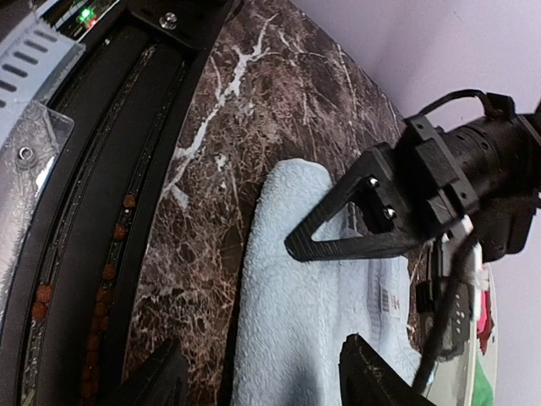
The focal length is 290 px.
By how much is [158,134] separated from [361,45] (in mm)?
455

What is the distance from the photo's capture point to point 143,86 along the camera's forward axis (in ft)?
0.534

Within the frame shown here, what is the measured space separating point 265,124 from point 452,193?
0.152 meters

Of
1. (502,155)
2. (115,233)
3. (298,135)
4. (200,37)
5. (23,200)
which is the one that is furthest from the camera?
(298,135)

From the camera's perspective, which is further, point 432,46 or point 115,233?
point 432,46

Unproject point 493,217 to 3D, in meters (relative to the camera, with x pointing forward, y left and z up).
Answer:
(0.184, -0.188, -0.011)

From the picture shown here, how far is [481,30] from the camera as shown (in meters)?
0.371

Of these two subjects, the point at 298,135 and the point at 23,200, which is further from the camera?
the point at 298,135

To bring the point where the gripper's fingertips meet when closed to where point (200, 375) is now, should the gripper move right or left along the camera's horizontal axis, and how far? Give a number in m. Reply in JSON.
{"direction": "left", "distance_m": 0.034}

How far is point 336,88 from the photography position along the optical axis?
351 millimetres

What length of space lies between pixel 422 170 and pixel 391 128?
36.2cm

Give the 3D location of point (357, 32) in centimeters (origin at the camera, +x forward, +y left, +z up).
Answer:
(43.3, -16.7, 30.3)

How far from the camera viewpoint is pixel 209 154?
0.183 metres

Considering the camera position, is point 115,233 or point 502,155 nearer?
point 115,233

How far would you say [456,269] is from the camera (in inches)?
5.49

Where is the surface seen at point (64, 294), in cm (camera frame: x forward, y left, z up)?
(10.5, 8.9, -4.1)

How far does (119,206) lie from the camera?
0.135 m

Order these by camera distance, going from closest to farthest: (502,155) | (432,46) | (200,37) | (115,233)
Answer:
(115,233) < (502,155) < (200,37) < (432,46)

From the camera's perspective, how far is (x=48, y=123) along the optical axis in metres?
0.114

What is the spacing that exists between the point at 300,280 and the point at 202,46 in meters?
0.185

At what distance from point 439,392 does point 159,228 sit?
1.136ft

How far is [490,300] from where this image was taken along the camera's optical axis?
1.385ft

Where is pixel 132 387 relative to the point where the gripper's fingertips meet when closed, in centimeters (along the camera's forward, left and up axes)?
(-3.4, 3.4, 0.5)

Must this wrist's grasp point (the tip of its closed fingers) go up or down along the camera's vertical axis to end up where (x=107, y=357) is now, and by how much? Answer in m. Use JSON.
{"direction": "down", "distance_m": 0.019}

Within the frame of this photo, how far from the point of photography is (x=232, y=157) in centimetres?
19.5

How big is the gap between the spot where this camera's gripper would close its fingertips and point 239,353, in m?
0.051

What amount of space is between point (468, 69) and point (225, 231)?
613 mm
